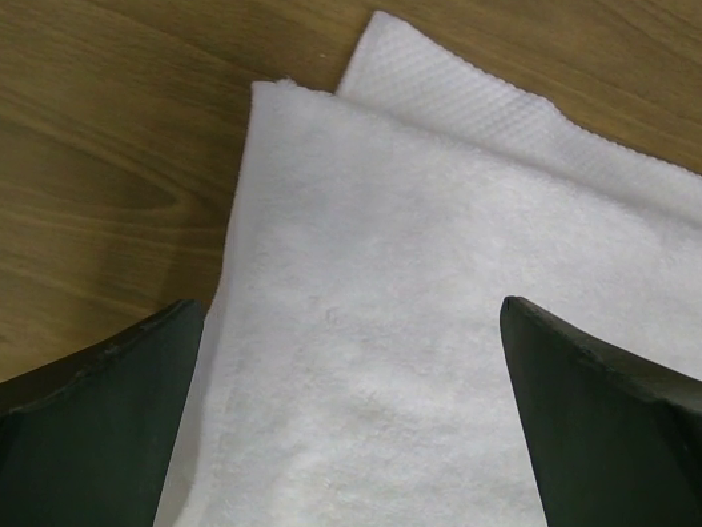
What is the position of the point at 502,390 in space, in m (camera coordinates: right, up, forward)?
(0.068, -0.057, 0.236)

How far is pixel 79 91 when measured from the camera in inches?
8.13

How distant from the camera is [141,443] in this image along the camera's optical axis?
110 mm

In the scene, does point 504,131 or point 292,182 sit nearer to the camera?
point 292,182

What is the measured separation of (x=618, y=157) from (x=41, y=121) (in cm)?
26.3

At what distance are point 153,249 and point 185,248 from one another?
1.3 centimetres

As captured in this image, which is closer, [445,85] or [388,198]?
[388,198]

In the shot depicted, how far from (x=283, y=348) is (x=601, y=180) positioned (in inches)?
6.77

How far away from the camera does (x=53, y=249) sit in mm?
212

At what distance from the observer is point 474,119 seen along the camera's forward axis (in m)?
0.23

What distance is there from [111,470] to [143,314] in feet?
0.44

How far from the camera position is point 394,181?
211mm

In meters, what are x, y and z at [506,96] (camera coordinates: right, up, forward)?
(0.072, 0.078, 0.238)

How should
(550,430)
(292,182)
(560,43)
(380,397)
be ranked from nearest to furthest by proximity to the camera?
(550,430) → (292,182) → (380,397) → (560,43)

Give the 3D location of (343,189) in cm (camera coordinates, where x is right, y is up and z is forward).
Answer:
(-0.3, 3.0, 20.6)

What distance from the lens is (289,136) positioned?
199 millimetres

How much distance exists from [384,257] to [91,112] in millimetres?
133

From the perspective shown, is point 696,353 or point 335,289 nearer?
point 335,289

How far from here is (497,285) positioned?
0.23 meters

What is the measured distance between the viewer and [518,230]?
225 mm

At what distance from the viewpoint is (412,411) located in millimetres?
228

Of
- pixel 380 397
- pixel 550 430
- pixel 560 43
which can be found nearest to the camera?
pixel 550 430

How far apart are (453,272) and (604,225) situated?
0.07 meters
